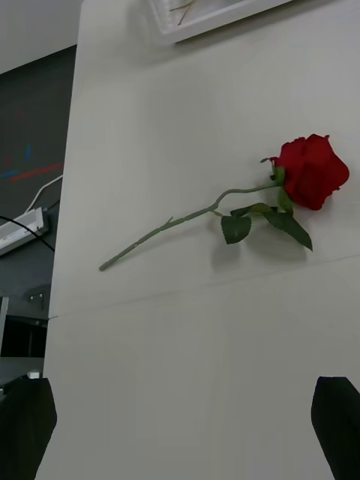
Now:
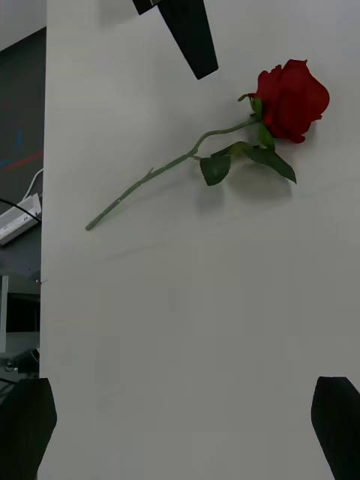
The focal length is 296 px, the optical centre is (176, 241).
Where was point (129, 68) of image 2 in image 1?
[154, 113]
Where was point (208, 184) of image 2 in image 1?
[228, 242]
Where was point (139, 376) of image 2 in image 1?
[144, 431]
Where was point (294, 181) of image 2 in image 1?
[310, 248]
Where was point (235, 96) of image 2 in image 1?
[257, 157]
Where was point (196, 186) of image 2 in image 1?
[213, 240]
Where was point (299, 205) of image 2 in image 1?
[314, 273]
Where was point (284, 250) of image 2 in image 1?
[297, 316]
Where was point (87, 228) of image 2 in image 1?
[100, 268]
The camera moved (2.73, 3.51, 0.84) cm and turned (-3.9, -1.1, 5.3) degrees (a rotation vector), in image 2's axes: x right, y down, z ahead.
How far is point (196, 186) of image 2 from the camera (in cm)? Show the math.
Match in image 1: (213, 240)
Lens distortion: small
With the camera's turn undone = (213, 240) rotated by (3.9, 1.1, -5.3) degrees = (218, 216)
Disparity in y = 216 − 186 = 30 px
Pixels from centre = 216 − 241 = -25 px
Depth = (focal length × move down − pixels from centre × move ahead) / disparity = (296 × 3.51 − (-25) × 0.84) / 30 = (1038.96 − (-21)) / 30 = 1059.96 / 30 = 35.3 cm
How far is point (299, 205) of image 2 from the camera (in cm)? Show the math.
Match in image 1: (314, 273)
Lens distortion: small
With the camera's turn undone = (314, 273) rotated by (3.9, 1.1, -5.3) degrees = (322, 240)
Disparity in y = 240 − 205 = 35 px
Pixels from centre = 240 − 241 = -1 px
Depth = (focal length × move down − pixels from centre × move ahead) / disparity = (296 × 3.51 − (-1) × 0.84) / 35 = (1038.96 − (-0.84)) / 35 = 1039.8 / 35 = 29.7 cm
